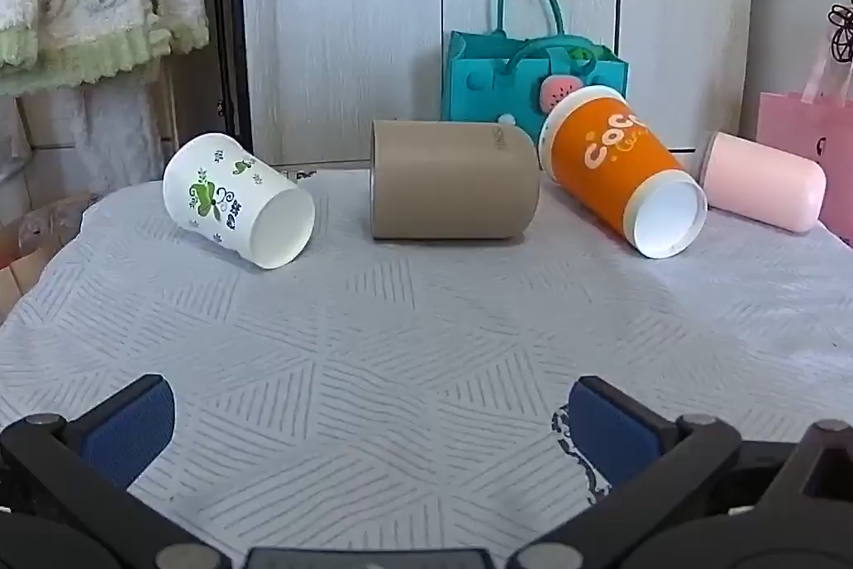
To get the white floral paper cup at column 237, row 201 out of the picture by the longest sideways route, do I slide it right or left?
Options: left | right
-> right
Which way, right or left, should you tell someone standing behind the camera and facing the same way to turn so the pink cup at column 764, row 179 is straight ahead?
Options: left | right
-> right
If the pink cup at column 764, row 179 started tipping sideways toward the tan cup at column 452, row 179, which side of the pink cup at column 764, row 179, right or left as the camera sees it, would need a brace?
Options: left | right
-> left
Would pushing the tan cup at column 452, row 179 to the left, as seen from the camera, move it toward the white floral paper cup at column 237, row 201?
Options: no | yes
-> yes
